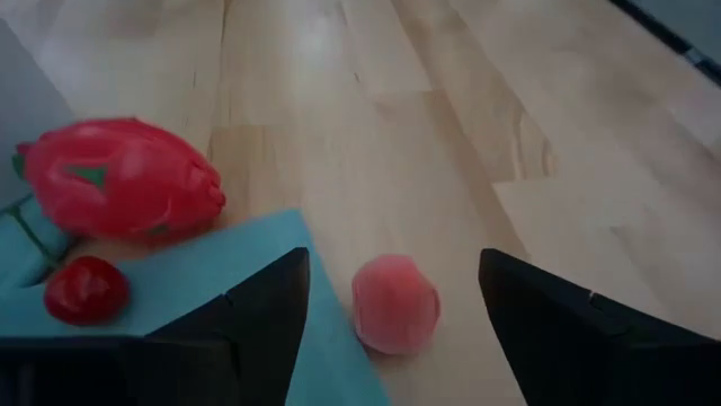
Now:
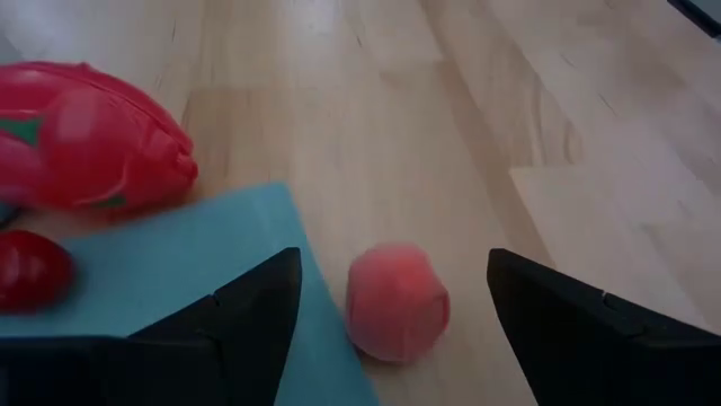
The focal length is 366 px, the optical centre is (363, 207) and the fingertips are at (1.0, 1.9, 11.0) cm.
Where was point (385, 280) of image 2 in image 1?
[385, 285]
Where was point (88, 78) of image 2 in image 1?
[138, 129]
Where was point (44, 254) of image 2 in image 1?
[107, 275]
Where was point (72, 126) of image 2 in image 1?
[130, 170]
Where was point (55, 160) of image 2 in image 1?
[117, 198]
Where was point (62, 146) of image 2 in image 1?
[123, 186]
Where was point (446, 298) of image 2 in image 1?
[437, 298]
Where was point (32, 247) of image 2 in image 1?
[98, 270]
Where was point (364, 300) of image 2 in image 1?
[368, 302]
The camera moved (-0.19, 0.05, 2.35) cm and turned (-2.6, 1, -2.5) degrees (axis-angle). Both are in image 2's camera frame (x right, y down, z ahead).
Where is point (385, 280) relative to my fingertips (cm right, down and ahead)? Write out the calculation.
Match in image 1: (385, 285)
Lens distortion: small
Without the rotation = (385, 285) rotated by (2.6, -1, 2.5) degrees = (375, 268)
Shift in y = 268 - 280 = -12 px
Pixels from centre = 268 - 207 = 61 px
Depth = (focal length · move down - pixels from centre · move ahead) / shift = (366 · 0.05 - 61 · 2.35) / (-12) = (18.3 - 143.35) / (-12) = -125.05 / (-12) = 10.4 cm
Right of the camera = (x - centre x) · depth / focal length = (385 - 363) · 10.4 / 366 = 0.6 cm
Down from the camera = (y - centre y) · depth / focal length = (280 - 207) · 10.4 / 366 = 2.1 cm
From the fingertips = (right, down, depth) - fingertips = (0.6, 2.1, 10.4) - (1.0, 1.9, 11.0) = (-0.4, 0.2, -0.6) cm
Is that point where the fingertips would close? yes
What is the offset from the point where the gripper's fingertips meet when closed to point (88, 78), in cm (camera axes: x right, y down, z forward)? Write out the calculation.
Match in image 1: (138, 129)
Lens distortion: small
Without the rotation = (138, 129) rotated by (2.6, -1, 2.5) degrees = (131, 100)
Shift in x = 131 - 88 = 43 px
Pixels from centre = 131 - 363 = -232 px
Depth = (focal length · move right - pixels from centre · move ahead) / shift = (366 · (-0.19) - (-232) · 2.35) / 43 = (-69.54 - (-545.2)) / 43 = 475.66 / 43 = 11.1 cm
Right of the camera ≈ -8.5 cm
Down from the camera ≈ -4.0 cm
From the fingertips = (right, down, depth) - fingertips = (-8.5, -4.0, 11.1) - (1.0, 1.9, 11.0) = (-9.5, -5.9, 0.1) cm
Is that point where the fingertips would close? no
